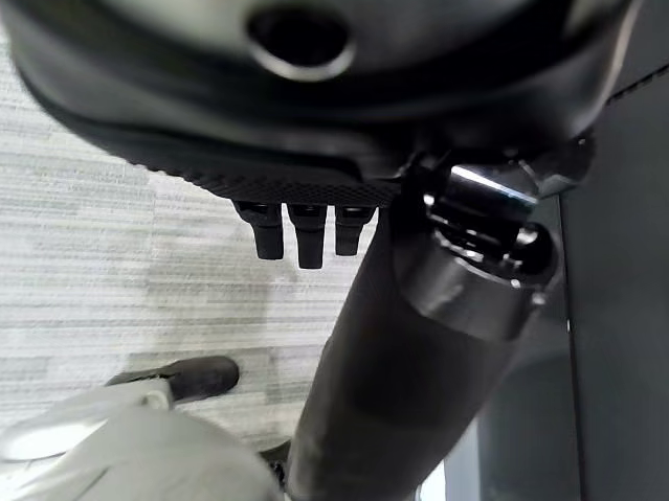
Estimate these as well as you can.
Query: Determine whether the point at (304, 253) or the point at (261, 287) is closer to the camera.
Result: the point at (304, 253)
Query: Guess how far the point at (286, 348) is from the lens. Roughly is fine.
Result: 24 inches
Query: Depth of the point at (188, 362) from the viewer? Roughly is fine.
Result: 22 inches
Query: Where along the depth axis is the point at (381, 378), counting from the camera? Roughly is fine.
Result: 3 inches
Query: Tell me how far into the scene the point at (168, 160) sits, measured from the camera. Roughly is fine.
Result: 3 inches
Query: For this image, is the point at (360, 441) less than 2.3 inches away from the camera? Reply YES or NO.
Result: NO
